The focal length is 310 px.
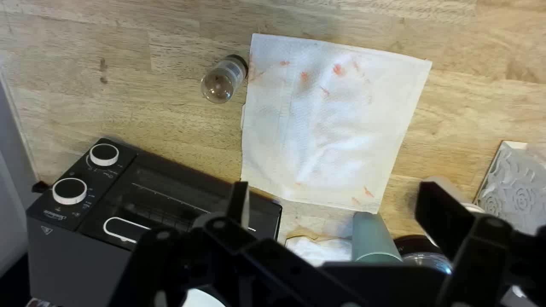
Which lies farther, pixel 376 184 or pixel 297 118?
pixel 376 184

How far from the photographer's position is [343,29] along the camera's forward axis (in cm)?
45.5

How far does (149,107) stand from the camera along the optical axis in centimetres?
55.9

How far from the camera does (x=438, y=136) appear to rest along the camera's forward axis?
0.523m

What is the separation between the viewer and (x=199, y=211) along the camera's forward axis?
54.1 centimetres

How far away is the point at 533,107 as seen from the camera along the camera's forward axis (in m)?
0.479

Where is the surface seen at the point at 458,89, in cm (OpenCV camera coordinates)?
(28.0, -10.2, 47.9)

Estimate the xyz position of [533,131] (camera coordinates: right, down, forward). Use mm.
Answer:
(410, -39, 498)

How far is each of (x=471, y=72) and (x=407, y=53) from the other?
3.94 inches

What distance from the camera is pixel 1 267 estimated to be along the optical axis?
2.894ft

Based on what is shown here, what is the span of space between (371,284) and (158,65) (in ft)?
1.703

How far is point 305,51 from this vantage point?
0.473m

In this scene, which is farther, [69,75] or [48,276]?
[69,75]

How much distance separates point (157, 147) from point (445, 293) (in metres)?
0.589

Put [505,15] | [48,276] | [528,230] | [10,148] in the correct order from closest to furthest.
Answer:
[505,15] → [528,230] → [48,276] → [10,148]

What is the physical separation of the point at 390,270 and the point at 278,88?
1.444 ft

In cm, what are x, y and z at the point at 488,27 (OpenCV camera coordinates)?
(29.4, -17.7, 43.2)

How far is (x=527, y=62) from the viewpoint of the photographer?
0.448 m

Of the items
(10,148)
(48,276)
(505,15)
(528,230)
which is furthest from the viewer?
(10,148)

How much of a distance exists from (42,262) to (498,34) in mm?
749

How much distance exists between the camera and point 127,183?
1.719 ft

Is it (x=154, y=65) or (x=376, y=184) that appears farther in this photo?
(x=376, y=184)

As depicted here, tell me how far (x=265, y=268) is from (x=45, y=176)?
751mm
